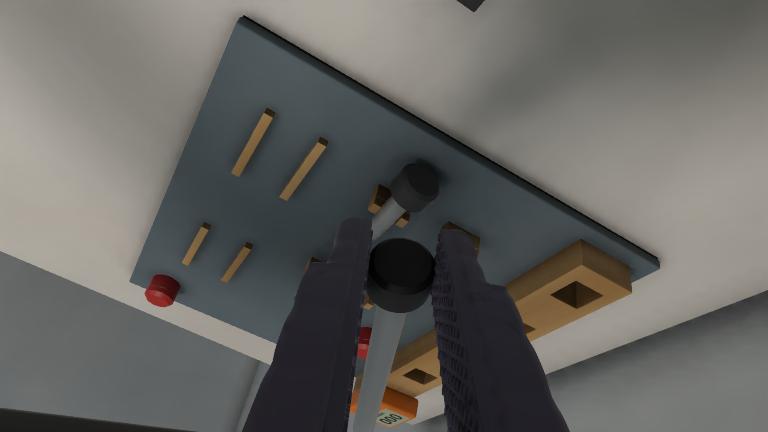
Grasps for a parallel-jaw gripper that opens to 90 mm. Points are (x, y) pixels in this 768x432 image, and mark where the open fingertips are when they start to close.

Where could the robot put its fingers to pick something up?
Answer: [[376, 148], [452, 199]]

